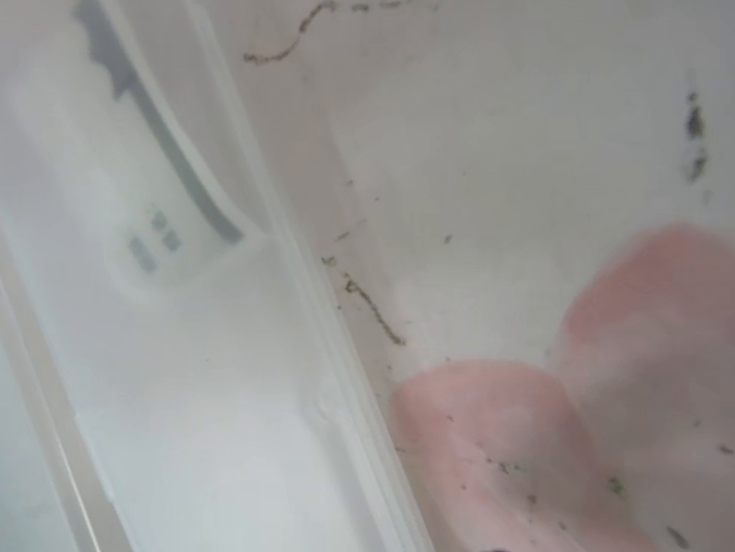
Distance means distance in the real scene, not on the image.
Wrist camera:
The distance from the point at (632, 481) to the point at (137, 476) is 11 cm.
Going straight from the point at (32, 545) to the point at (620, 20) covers 19 cm.
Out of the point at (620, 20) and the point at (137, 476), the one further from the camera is the point at (137, 476).
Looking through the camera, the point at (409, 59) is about 10 cm away.
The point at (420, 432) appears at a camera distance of 12 cm.
